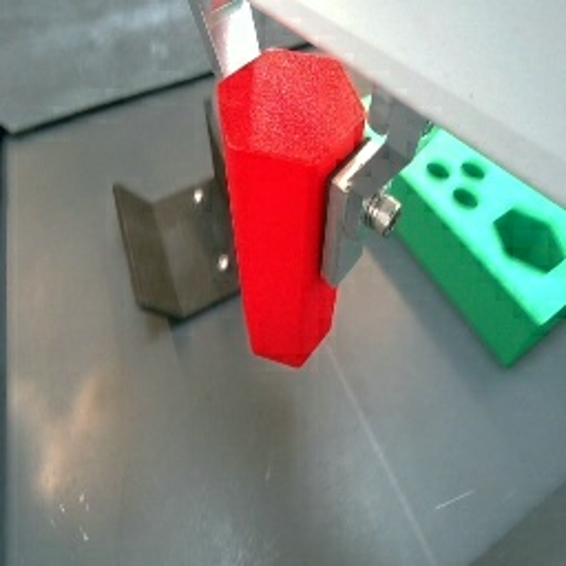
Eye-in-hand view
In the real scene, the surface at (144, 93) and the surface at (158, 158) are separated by 11.3 centimetres, point to point.
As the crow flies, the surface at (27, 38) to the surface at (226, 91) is 45.3 centimetres.
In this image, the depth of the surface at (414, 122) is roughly 9.3 centimetres.
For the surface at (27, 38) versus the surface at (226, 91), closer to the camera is the surface at (226, 91).
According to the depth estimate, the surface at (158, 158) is 40.4 centimetres from the camera.
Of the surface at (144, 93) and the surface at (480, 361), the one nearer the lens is the surface at (480, 361).
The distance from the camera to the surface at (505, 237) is 30.2 centimetres.
